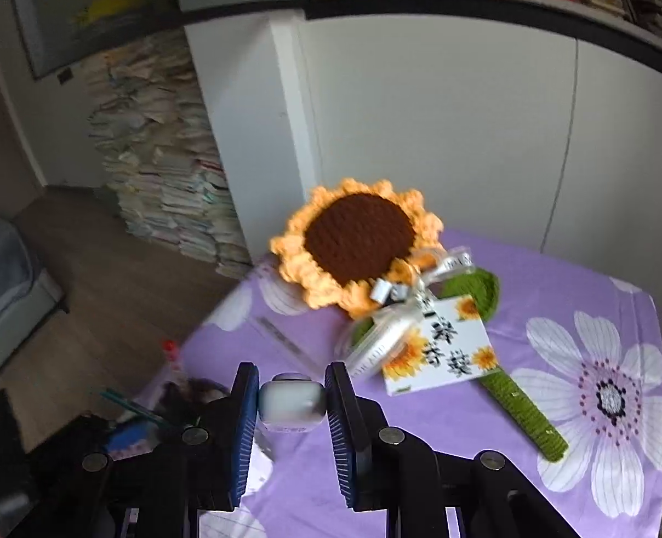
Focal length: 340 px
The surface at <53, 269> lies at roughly 142.1cm from the camera.
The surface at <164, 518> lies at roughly 4.5cm from the camera.
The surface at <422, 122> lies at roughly 58.3cm from the camera.
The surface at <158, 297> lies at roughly 117.9cm from the camera.
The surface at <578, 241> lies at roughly 56.0cm from the camera.
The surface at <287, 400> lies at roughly 10.9cm from the camera.
